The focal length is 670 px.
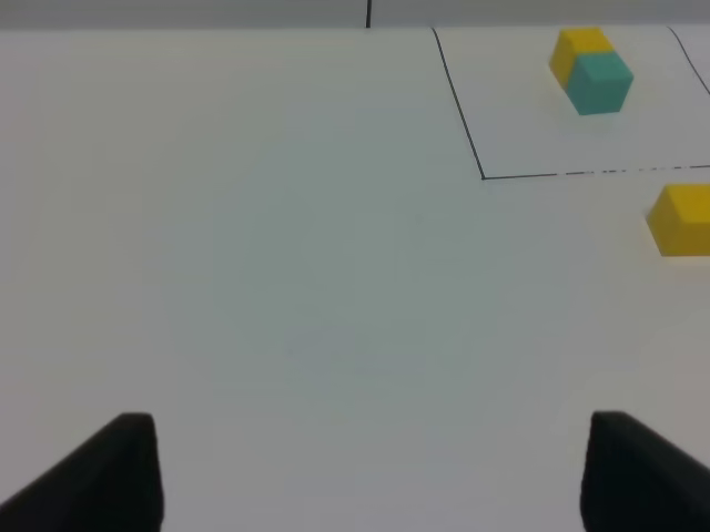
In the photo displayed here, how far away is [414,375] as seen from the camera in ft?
1.440

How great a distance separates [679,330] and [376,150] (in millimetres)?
273

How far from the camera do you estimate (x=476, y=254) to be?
0.507 m

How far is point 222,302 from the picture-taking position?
1.548 ft

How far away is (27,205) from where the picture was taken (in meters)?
0.525

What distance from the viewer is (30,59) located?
0.644 metres

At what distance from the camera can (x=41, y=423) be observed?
40.9cm

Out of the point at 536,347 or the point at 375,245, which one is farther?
the point at 375,245

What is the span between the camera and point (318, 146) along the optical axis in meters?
0.580

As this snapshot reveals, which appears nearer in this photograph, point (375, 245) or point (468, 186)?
point (375, 245)

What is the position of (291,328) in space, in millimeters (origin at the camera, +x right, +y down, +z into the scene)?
(-43, 45, 459)

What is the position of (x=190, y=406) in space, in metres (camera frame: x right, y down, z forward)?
(-0.101, 0.089, 0.420)

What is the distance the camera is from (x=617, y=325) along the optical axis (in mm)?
470

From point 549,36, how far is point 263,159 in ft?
1.116

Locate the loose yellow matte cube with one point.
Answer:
(679, 220)

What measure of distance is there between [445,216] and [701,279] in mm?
192

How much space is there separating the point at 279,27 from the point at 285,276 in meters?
0.320

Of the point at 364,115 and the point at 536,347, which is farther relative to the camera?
the point at 364,115

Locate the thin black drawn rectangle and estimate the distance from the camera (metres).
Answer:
[484,177], 0.563 metres
